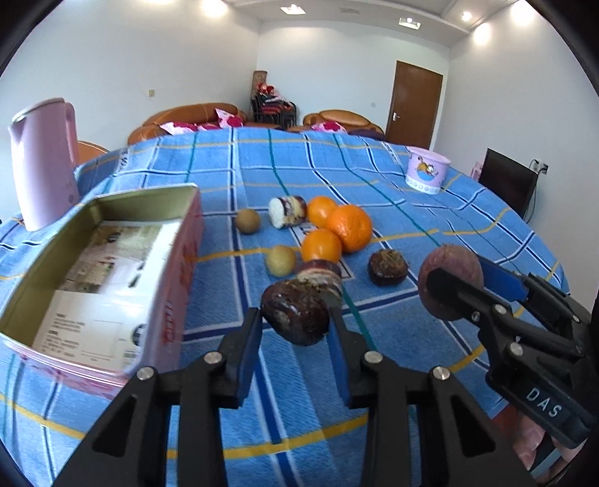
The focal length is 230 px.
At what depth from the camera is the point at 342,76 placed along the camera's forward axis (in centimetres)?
331.9

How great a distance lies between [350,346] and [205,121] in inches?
123.06

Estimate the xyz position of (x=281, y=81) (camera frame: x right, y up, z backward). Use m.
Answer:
(-0.313, 3.087, -3.596)

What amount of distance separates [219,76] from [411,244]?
3.873 meters

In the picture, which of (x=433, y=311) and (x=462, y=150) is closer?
(x=433, y=311)

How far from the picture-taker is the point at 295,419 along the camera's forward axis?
96 mm

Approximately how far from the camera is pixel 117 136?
1635mm

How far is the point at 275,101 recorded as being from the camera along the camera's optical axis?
11.152 ft

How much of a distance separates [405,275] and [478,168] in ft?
7.883

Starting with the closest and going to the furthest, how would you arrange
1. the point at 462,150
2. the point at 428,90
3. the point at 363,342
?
the point at 363,342
the point at 462,150
the point at 428,90

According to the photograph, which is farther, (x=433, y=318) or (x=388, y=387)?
(x=433, y=318)

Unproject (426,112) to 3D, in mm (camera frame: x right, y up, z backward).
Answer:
(2331, 2436, -3248)

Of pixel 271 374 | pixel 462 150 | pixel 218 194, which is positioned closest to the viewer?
pixel 271 374

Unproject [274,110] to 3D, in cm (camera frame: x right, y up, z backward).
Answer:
(-41.3, 226.2, -343.1)

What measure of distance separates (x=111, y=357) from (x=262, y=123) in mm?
4027

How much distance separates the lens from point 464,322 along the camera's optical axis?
158 millimetres

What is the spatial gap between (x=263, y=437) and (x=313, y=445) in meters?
0.026

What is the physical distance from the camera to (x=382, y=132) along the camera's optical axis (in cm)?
342.7

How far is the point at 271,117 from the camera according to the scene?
11.481 feet

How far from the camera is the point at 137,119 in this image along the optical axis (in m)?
1.797

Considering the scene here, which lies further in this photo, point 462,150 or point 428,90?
point 428,90

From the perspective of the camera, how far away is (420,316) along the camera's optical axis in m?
0.164

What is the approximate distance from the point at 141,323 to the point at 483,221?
534 millimetres
